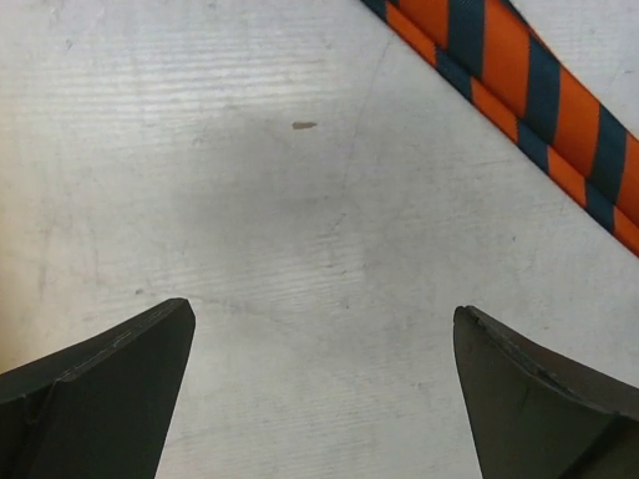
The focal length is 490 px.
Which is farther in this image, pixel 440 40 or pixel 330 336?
pixel 330 336

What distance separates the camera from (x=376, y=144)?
0.262m

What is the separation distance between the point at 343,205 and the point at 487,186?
8.4 centimetres

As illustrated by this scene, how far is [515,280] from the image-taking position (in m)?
0.291

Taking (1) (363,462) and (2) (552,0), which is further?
(1) (363,462)

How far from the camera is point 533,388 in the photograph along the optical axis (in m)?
0.086

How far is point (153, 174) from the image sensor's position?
251 mm

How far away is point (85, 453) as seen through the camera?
90mm

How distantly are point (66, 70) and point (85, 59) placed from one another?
0.40 inches

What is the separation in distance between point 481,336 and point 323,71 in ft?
0.572

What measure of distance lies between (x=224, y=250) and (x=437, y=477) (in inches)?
8.14

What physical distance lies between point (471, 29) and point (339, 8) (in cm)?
6.8

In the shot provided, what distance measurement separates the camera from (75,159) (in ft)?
0.802

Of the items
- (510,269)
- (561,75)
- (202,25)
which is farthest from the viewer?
(510,269)

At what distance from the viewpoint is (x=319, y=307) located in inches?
10.97

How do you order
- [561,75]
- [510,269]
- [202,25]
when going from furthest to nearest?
[510,269]
[561,75]
[202,25]

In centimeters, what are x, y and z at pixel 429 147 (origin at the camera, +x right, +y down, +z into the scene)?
(6.0, -5.0, 26.6)

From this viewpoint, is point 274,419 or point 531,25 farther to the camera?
point 274,419

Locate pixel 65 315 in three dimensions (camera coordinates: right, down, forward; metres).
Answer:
(-0.134, 0.040, 0.261)

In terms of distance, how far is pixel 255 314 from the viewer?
0.900 ft

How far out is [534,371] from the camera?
8.9cm

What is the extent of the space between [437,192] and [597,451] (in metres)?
0.217

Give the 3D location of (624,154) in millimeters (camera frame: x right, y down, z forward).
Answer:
(174, -48, 273)
